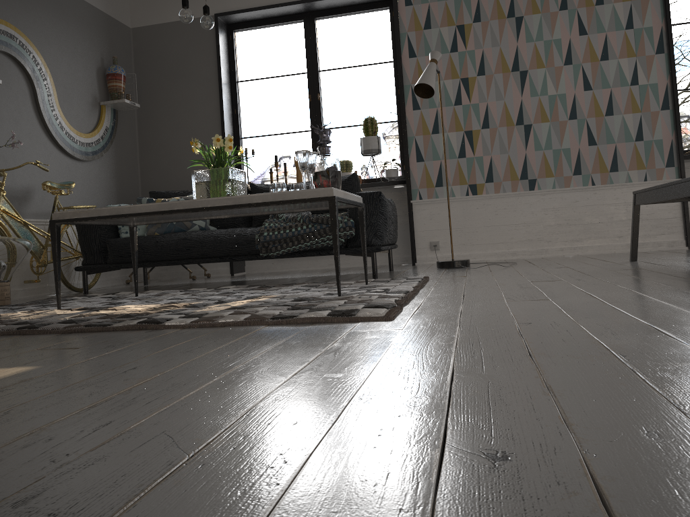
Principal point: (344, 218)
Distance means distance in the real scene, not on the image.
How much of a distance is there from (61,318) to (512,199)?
3.93 m

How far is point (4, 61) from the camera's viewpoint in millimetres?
4428

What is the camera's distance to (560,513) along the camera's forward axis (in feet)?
1.78

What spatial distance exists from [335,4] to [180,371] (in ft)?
16.9

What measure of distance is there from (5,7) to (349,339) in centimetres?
431

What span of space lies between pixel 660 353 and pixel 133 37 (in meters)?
6.13

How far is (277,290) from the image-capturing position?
3.33 metres

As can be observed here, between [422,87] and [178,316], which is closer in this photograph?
[178,316]

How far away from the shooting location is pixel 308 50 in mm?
5985

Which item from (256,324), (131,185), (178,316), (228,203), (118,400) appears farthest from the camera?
(131,185)

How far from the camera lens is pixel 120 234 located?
4436 millimetres

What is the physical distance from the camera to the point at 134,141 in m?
6.09

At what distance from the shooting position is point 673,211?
5.06 m

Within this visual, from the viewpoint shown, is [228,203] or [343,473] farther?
[228,203]

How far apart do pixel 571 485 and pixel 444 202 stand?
493cm

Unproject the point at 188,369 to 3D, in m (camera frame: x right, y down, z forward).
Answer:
(-0.35, 0.34, 1.34)

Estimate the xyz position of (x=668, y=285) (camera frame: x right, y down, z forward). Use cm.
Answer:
(129, 27, 237)

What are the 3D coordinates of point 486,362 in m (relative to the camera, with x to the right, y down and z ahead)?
(0.29, 0.29, 1.21)

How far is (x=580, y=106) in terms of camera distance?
5.24m

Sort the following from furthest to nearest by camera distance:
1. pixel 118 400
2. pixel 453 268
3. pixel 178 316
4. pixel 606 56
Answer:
1. pixel 606 56
2. pixel 453 268
3. pixel 178 316
4. pixel 118 400

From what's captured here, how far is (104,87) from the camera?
5641 mm

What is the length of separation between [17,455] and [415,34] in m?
5.28

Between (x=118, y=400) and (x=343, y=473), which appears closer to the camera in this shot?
(x=343, y=473)
